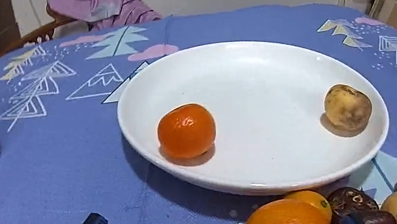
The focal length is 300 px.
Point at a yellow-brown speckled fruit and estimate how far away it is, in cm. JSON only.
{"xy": [348, 108], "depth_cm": 24.5}
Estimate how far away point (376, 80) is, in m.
0.377
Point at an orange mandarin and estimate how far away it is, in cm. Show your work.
Position in the image: (186, 130)
Edge pixels: (158, 138), (215, 127)
Size in pixels = sqrt((215 - 158)^2 + (138 - 127)^2) = 58 px
Real size: about 4.5 cm
Distance from the camera = focal length * real size / size in pixels = 300 * 4.5 / 58 = 23.3 cm
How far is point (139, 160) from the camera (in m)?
0.254
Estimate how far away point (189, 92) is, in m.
0.331
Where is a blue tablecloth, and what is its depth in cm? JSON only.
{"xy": [72, 185], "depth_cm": 23.1}
